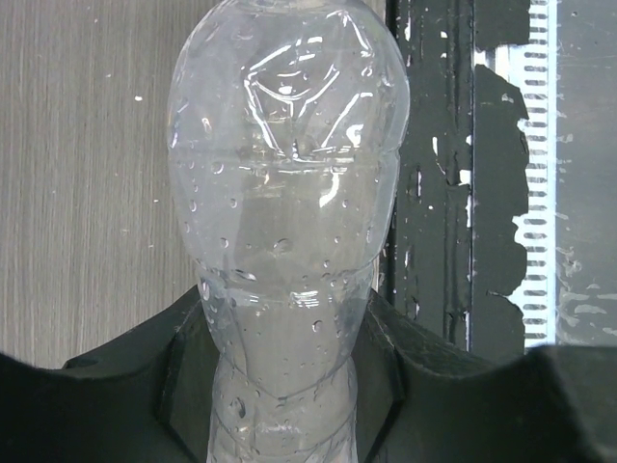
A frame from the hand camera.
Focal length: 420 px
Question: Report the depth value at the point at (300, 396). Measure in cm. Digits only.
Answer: 9.4

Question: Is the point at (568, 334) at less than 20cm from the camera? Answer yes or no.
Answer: no

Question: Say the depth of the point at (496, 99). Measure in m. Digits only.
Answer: 0.331

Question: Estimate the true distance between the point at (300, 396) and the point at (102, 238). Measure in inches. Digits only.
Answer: 10.5

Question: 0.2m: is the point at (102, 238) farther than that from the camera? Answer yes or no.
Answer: yes

